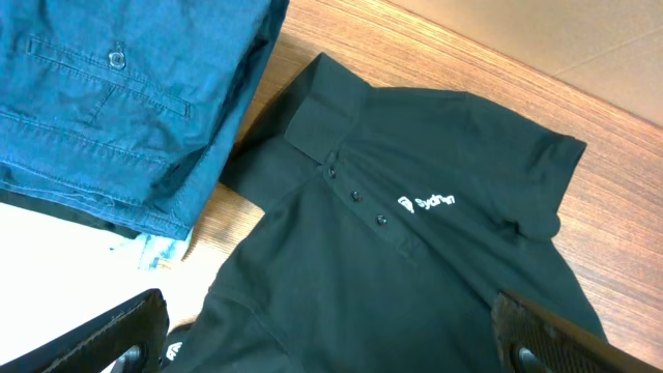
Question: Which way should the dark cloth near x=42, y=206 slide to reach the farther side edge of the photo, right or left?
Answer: right

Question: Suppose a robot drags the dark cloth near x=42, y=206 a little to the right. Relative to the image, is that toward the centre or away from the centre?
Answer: toward the centre

